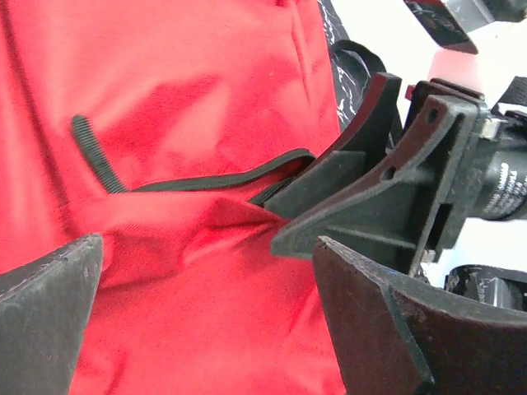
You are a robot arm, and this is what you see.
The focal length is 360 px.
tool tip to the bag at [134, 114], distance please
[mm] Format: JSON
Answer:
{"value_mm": 91}
